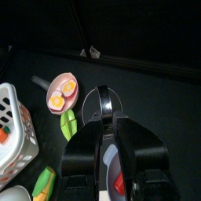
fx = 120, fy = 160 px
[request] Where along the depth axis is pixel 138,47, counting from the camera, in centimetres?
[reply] 39.0 centimetres
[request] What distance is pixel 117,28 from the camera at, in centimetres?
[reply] 36.9 centimetres
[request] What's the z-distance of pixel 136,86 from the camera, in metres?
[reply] 0.401 metres
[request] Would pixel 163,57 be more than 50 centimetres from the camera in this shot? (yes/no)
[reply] No
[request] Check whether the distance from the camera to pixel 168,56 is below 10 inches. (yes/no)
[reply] No
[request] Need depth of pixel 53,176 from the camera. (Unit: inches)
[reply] 12.6 inches
